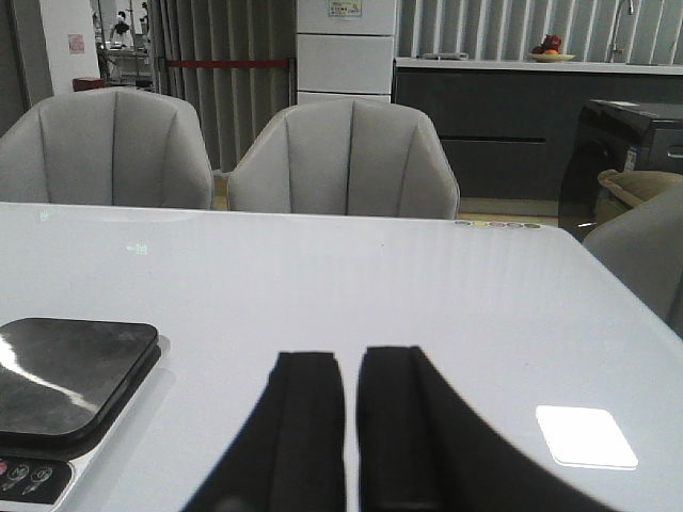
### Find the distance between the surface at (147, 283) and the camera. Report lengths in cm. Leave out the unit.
62.6

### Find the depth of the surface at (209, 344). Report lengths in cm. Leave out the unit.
50.4

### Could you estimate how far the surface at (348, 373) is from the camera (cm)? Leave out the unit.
46.7

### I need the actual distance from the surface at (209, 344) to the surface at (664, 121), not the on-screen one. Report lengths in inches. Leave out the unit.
61.5

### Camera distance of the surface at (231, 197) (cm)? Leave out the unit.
107.5

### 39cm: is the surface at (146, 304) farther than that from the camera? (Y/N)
Y

